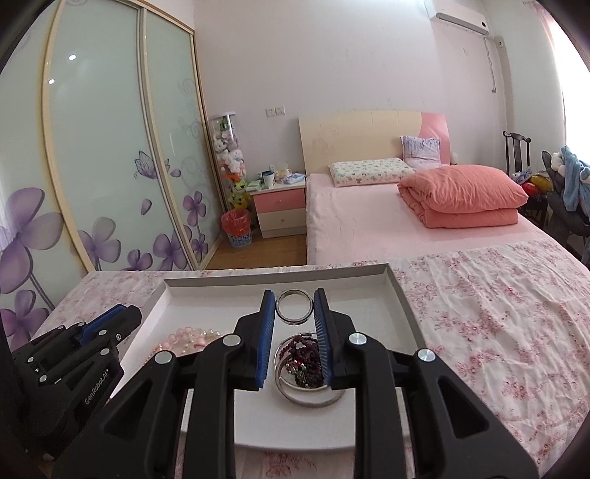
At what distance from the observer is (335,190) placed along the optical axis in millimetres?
1605

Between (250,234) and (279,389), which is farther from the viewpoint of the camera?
(250,234)

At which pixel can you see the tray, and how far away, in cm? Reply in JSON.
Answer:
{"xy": [277, 275], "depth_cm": 29.4}

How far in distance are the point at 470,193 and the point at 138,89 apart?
6.596 ft

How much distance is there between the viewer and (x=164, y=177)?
1.315 metres

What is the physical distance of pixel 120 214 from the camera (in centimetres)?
95.0

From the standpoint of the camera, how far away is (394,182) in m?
1.585

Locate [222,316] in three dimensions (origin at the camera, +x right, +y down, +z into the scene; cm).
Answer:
(-9.3, 10.1, 27.5)

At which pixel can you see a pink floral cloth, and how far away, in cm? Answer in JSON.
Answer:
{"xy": [479, 331], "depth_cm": 17.8}

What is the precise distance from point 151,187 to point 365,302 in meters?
1.442

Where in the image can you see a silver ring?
(292, 322)

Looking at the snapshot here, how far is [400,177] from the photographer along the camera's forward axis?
157.7 cm

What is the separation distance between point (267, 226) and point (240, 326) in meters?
1.947

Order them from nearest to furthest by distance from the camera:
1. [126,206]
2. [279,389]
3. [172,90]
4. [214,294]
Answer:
1. [279,389]
2. [214,294]
3. [126,206]
4. [172,90]

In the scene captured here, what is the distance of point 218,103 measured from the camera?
1839 millimetres

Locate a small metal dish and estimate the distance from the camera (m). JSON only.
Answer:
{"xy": [314, 399], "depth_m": 0.166}

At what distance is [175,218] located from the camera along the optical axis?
1451mm

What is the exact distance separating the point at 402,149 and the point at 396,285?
2048 mm

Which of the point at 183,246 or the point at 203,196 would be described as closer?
the point at 183,246

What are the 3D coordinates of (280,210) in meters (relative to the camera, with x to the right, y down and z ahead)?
(-0.121, -0.246, 1.941)

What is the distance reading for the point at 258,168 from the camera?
2.139m
